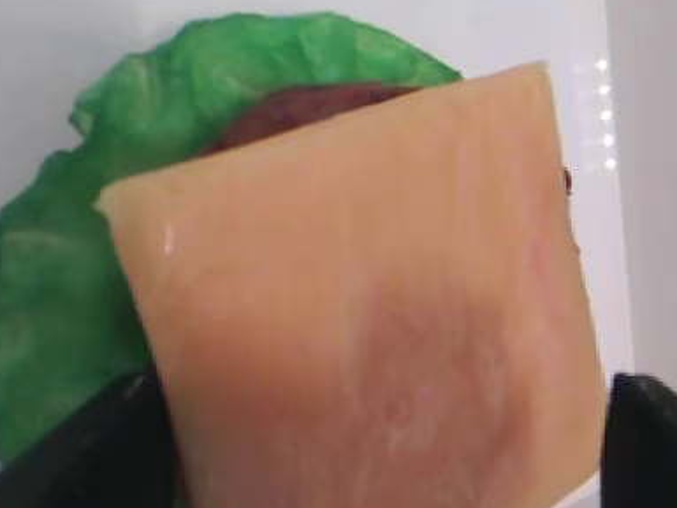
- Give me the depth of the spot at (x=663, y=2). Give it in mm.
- ~224 mm.
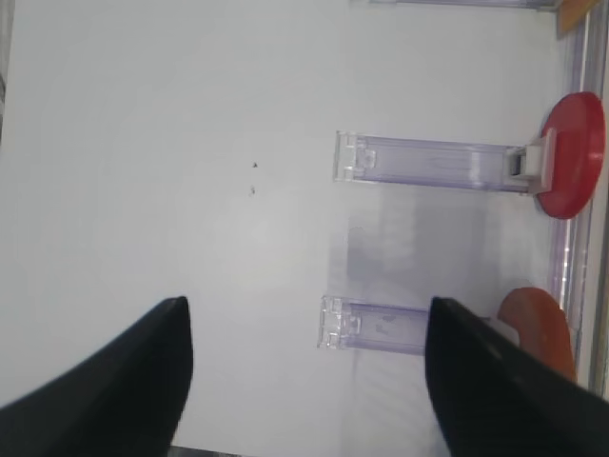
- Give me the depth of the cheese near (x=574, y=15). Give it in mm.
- ~323 mm.
